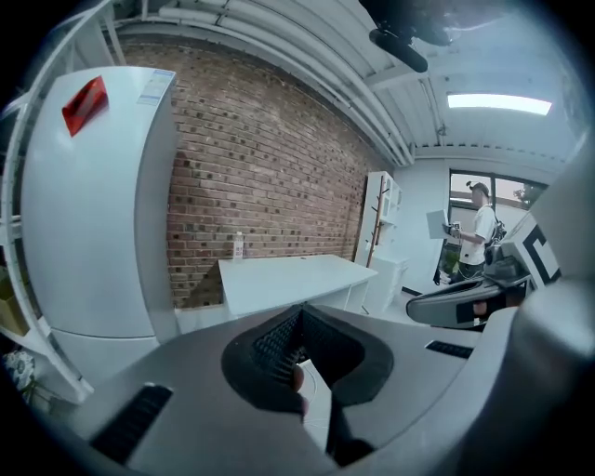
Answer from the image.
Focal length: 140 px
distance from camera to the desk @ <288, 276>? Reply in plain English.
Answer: I'd say 87cm.
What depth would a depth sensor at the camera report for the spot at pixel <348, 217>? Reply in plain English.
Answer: Depth: 175cm.
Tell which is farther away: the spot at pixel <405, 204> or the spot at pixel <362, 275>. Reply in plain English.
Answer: the spot at pixel <405, 204>
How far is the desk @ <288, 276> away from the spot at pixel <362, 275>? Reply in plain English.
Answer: Roughly 61cm in a straight line.
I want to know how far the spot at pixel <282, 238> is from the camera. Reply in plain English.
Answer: About 121cm from the camera.
